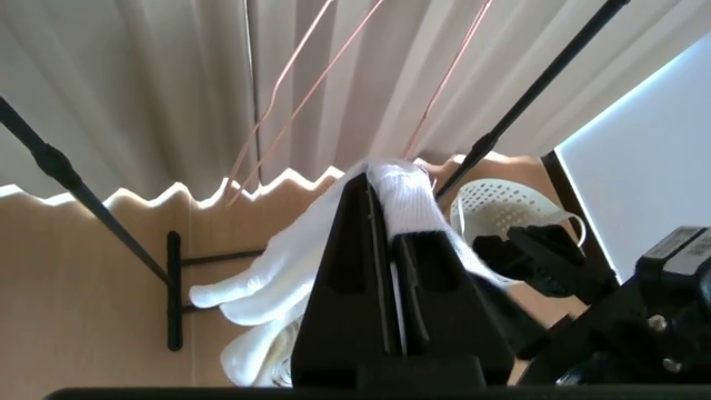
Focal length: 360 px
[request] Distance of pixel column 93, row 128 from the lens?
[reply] 98.4 centimeters
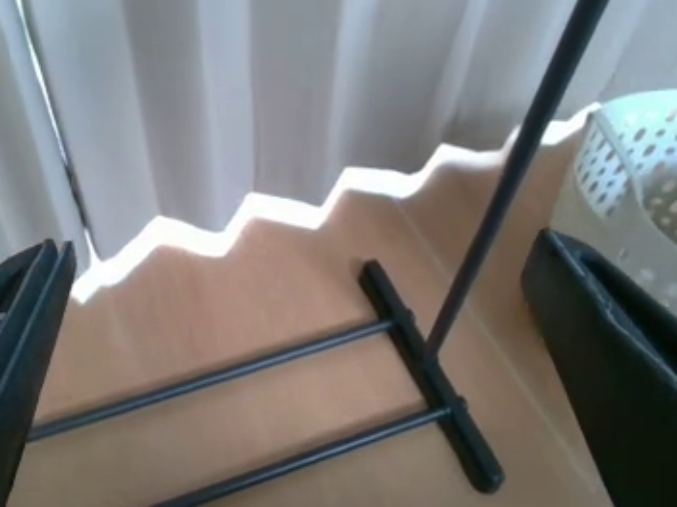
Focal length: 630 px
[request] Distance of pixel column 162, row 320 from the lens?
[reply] 99.7 centimeters
